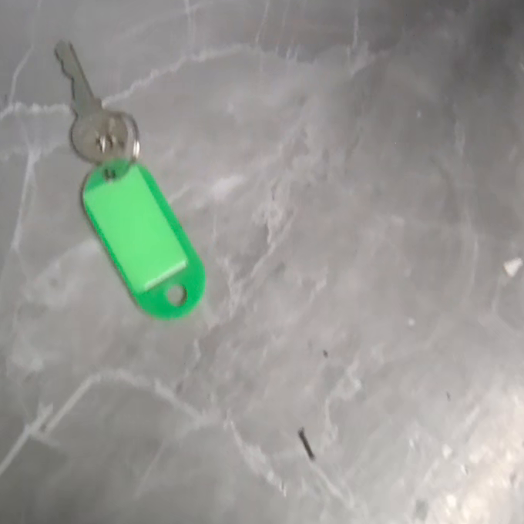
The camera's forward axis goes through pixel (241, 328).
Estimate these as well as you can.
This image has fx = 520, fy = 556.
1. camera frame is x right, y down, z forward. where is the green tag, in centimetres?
(-2.4, -3.3, 15.2)
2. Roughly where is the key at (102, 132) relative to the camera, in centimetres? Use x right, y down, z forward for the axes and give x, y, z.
(-3.4, -5.9, 15.7)
